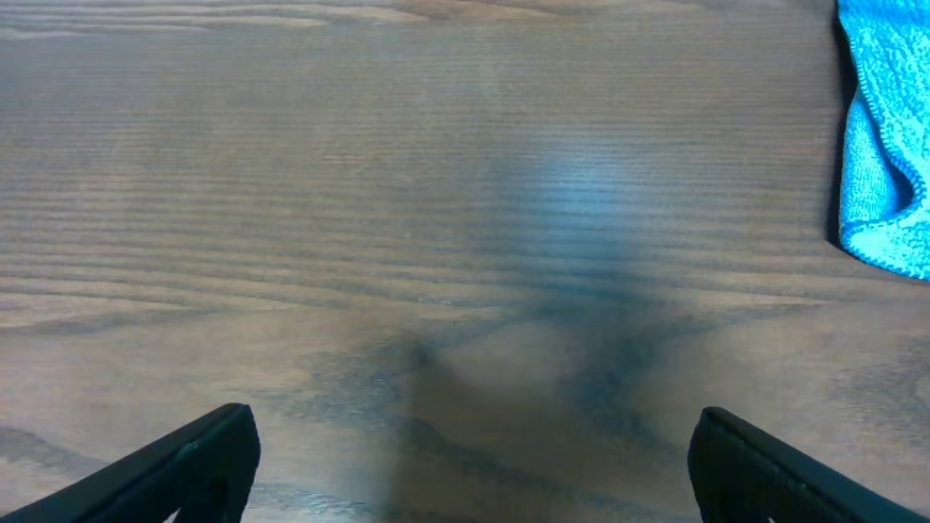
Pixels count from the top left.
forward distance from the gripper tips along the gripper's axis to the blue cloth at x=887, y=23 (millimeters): 202
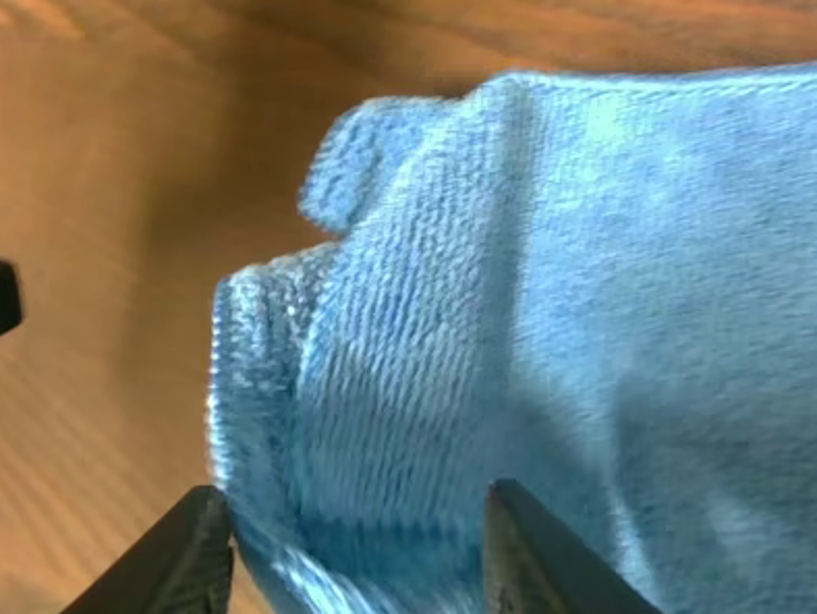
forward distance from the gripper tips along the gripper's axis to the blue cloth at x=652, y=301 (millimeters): 47
